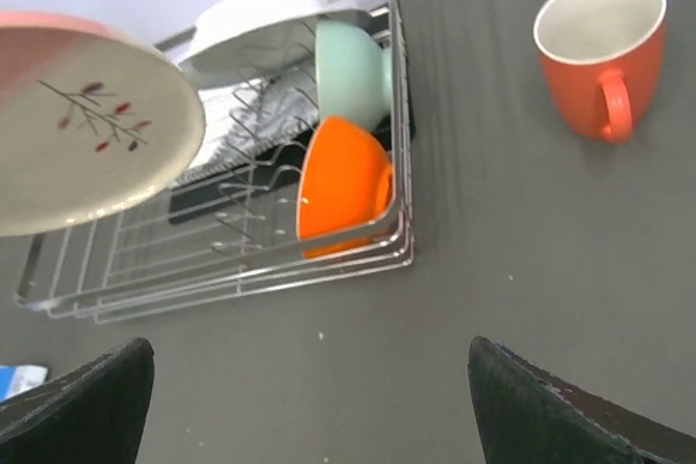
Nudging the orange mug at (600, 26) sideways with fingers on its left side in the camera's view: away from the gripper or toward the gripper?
away from the gripper

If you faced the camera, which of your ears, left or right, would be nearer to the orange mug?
left

